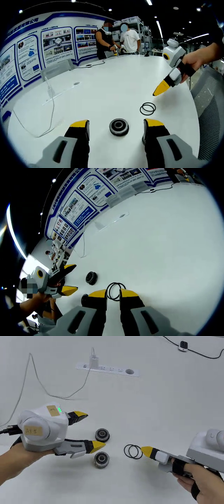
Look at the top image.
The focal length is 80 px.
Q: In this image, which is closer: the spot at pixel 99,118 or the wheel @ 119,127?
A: wheel @ 119,127
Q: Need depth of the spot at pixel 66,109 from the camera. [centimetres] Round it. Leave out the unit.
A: 23
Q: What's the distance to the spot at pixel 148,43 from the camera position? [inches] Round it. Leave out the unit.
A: 113
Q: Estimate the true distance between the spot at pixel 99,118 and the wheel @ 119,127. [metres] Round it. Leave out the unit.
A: 0.07
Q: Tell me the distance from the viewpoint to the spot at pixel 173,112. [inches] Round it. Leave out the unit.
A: 6
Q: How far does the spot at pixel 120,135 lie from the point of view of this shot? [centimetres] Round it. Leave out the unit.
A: 14
